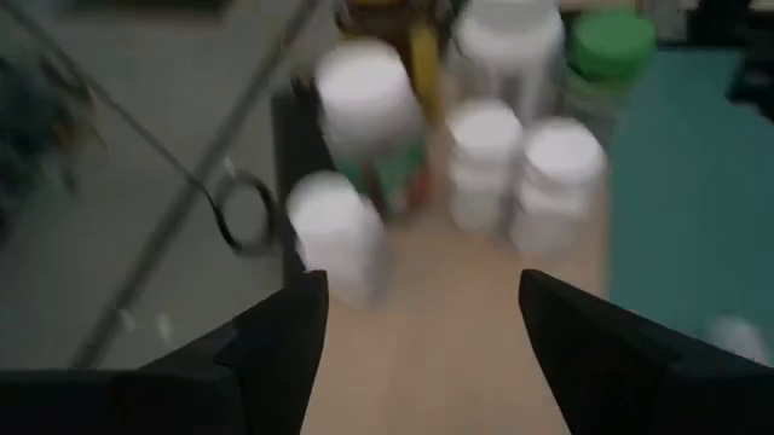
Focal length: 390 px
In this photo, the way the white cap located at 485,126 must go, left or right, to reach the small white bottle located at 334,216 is left.
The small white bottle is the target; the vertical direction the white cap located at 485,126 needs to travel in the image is down.
